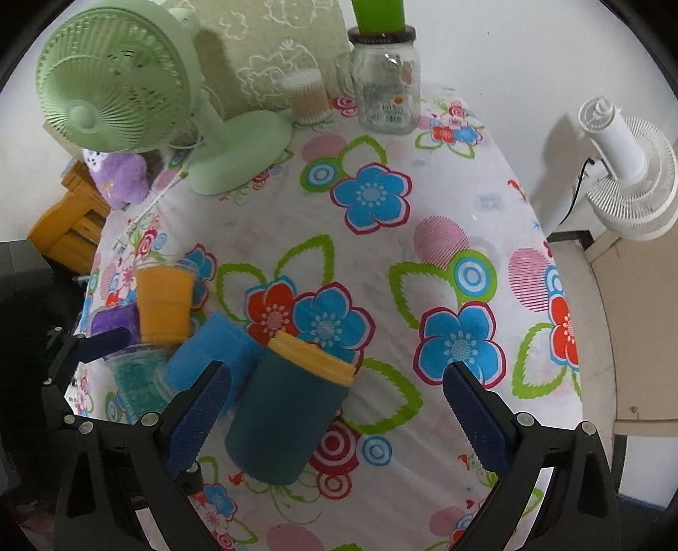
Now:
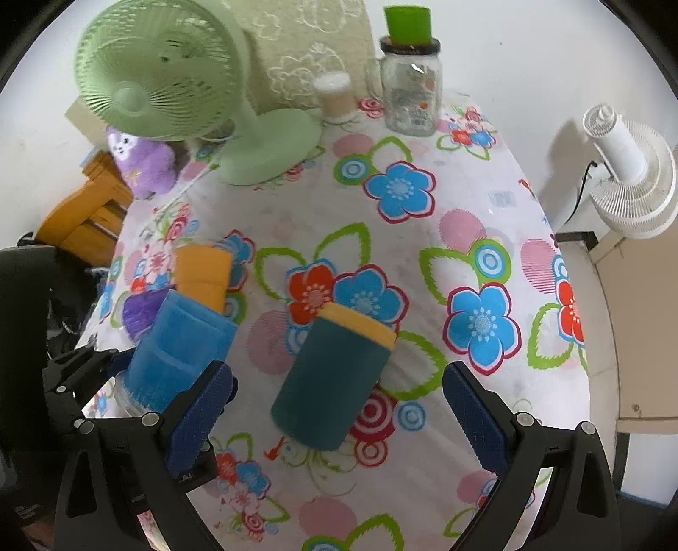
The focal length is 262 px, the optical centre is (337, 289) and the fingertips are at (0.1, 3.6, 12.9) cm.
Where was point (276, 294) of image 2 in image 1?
[235, 315]
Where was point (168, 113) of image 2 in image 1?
[121, 128]
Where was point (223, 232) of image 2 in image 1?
[188, 246]
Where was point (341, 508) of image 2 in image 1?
[307, 535]
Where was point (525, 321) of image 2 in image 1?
[511, 345]
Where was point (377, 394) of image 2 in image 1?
[339, 426]
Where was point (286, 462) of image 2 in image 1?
[250, 488]
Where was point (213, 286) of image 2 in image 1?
[175, 306]
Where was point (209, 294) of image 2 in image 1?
[172, 315]
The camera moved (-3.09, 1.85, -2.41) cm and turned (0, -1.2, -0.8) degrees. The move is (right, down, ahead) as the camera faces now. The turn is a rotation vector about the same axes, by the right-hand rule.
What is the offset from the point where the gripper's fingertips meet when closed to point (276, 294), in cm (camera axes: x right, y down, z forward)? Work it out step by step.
In image 1: (235, 315)
Lens distortion: too large to triangulate
Depth by eye: about 26.7 cm
Right of the camera = (x - centre x) * depth / focal length = (276 - 337) * 26.7 / 262 = -6.2 cm
Down from the camera = (y - centre y) * depth / focal length = (294 - 289) * 26.7 / 262 = 0.5 cm
From the fingertips = (right, down, depth) - fingertips = (-6.2, 0.5, 26.7) - (0.1, 3.6, 12.9) = (-6.3, -3.1, 13.8) cm
If I closed now, would that point be between the fingertips? no
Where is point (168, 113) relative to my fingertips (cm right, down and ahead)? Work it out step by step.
In image 1: (121, 128)
Lens distortion: too large to triangulate
Depth by eye: about 16.9 cm
Right of the camera: about -16.3 cm
Down from the camera: about -17.0 cm
From the fingertips = (right, down, depth) - fingertips = (-16.3, -17.0, 16.9) - (0.1, 3.6, 12.9) = (-16.4, -20.6, 4.0) cm
If I closed now, would that point be between the fingertips? no
